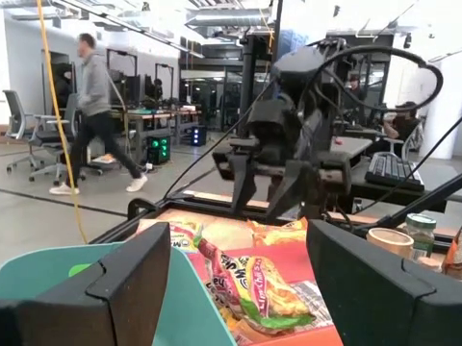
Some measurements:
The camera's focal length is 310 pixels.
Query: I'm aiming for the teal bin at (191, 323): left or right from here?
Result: left
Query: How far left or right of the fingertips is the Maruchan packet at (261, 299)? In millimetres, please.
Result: right 45 mm
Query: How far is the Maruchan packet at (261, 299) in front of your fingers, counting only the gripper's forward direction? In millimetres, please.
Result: 163 mm
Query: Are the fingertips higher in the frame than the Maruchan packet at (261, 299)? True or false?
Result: true
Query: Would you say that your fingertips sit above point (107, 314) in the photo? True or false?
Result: true
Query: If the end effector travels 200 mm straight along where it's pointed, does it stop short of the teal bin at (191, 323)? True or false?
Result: false
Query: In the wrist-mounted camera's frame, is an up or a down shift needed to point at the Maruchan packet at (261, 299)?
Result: down
